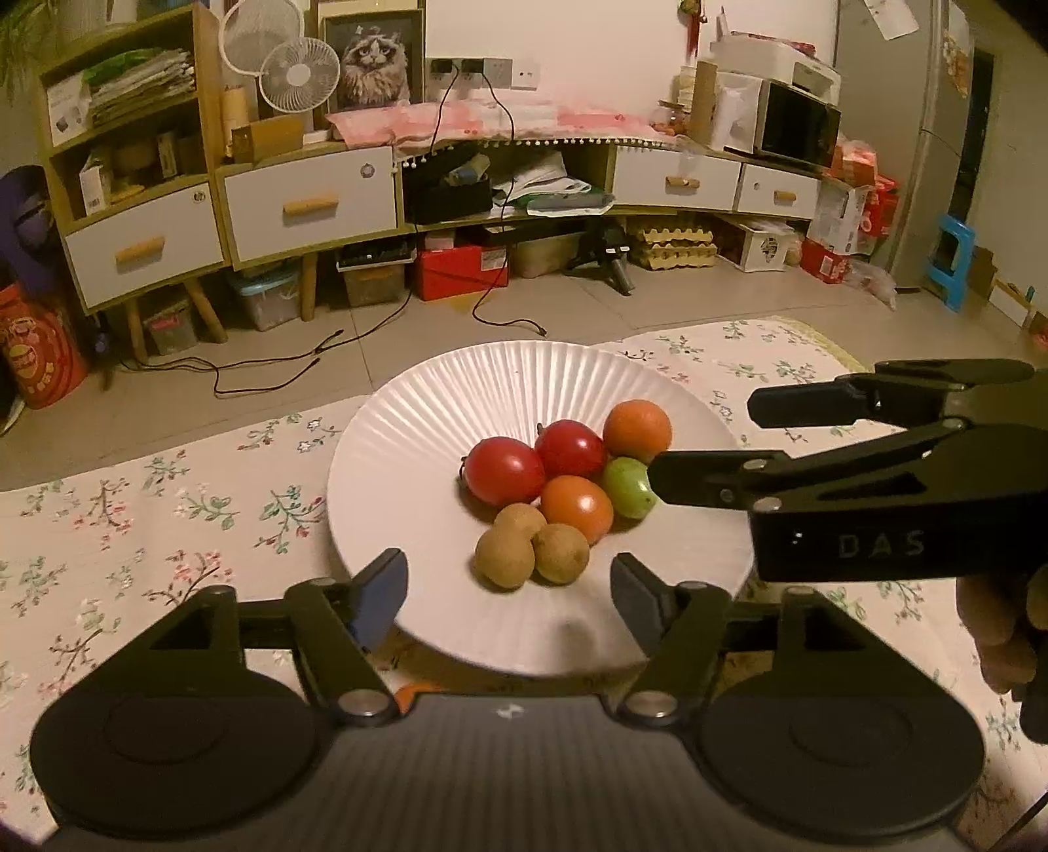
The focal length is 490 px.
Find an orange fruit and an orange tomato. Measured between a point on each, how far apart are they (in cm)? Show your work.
Orange fruit: pixel (638, 430), depth ≈ 23.9 cm
Orange tomato: pixel (573, 501), depth ≈ 22.5 cm
Gap in the image plane ≈ 4.9 cm
Depth gap = 23.9 − 22.5 = 1.4 cm
Straight-line distance = √(gap in the image plane² + depth gap²) = √(4.9² + 1.4²) = 5.1 cm
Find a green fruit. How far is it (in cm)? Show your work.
Position in the image: (623, 480)
Opposite edges: (617, 458), (639, 518)
Size in pixels = √((639 − 617)² + (518 − 458)²) = 64 px
Real size ≈ 3.2 cm
Distance from the camera = focal length × real size / size in pixels = 490 × 3.2 / 64 = 24.5 cm
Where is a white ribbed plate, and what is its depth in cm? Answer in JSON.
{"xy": [398, 457], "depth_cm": 24.7}
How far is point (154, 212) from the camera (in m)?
0.702
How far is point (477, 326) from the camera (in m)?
1.046
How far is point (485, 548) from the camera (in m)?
0.199
